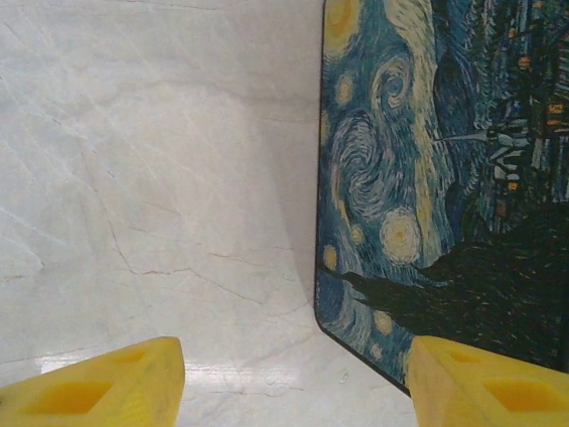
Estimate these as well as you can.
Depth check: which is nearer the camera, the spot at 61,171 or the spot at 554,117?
spot at 554,117
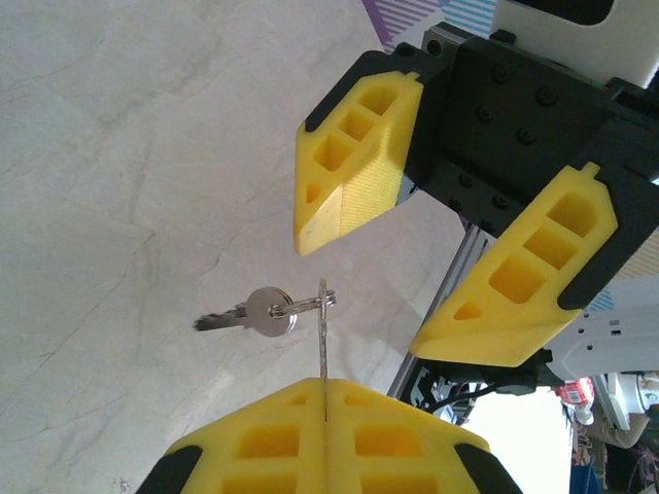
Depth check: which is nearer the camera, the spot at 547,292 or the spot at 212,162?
spot at 547,292
